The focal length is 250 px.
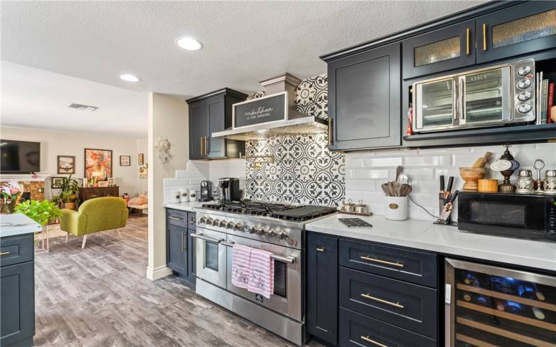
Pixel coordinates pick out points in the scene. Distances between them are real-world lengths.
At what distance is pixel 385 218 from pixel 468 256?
0.79 metres

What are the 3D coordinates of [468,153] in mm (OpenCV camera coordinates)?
(1385, -144, 1841)

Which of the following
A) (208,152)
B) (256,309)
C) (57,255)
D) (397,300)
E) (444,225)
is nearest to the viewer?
(397,300)

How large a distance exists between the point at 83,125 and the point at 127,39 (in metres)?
5.80

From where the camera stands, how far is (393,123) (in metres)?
1.85

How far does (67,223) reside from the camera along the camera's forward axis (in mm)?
4660

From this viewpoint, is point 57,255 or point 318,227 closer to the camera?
point 318,227

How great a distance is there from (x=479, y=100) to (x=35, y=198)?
9.27 meters

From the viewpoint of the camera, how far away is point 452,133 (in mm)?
1621

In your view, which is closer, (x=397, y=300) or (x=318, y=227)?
(x=397, y=300)

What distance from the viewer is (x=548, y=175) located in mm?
1475

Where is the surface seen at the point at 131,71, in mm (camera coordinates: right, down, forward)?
(-1455, -1013, 2514)

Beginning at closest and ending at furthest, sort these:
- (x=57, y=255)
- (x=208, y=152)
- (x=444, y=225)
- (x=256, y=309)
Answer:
(x=444, y=225) < (x=256, y=309) < (x=208, y=152) < (x=57, y=255)

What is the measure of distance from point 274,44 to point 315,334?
223cm

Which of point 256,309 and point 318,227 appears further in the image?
point 256,309

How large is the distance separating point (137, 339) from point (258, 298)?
1.00 metres

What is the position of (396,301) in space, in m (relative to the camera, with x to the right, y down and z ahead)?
(0.71, 0.77, 1.51)

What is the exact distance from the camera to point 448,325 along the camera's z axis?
1362mm

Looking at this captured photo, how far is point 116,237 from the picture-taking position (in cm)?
524

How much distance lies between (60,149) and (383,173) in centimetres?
872

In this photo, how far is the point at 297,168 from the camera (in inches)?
108

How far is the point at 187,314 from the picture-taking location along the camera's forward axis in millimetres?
2361

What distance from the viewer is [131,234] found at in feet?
18.0
